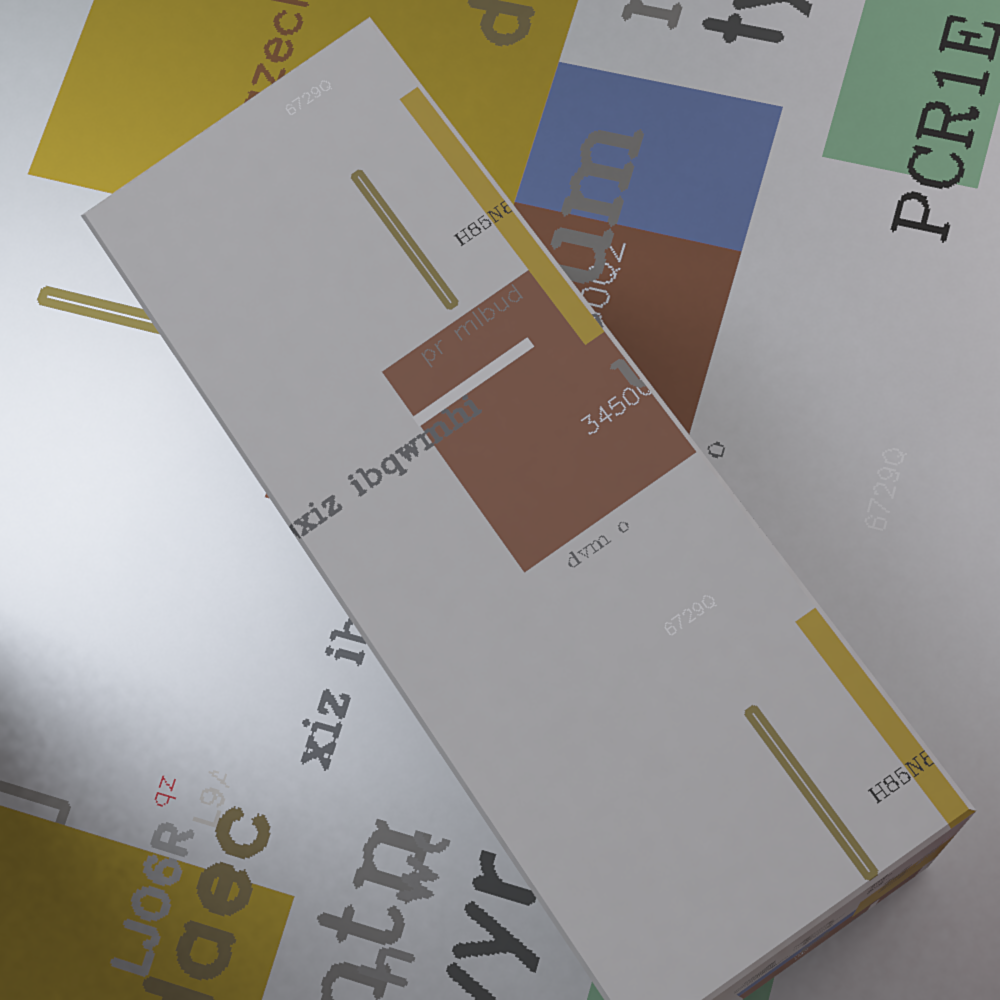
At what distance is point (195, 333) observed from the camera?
31.4cm

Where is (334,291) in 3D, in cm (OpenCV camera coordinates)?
(-2.7, -3.5, 31.3)

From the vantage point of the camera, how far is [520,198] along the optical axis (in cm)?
42.6

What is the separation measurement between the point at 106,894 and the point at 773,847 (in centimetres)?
17.4

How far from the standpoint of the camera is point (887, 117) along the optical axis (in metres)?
0.418

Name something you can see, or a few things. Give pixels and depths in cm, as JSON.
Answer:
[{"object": "box", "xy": [527, 536], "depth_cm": 29.6}]

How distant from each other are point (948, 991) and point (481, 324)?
0.541 feet

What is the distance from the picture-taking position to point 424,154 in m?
0.317

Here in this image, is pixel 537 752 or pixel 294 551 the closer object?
pixel 537 752

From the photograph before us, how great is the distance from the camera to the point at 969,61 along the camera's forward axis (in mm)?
419

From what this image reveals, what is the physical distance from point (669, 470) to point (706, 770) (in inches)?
1.86

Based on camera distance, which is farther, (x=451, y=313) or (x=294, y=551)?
(x=294, y=551)

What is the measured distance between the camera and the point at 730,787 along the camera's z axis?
0.281 metres

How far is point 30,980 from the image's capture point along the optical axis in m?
0.394

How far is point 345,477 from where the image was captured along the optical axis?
30.4 cm

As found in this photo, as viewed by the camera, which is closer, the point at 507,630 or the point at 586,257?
the point at 507,630

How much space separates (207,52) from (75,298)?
6.7 cm

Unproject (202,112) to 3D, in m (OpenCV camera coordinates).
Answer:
(-0.070, -0.091, 0.444)
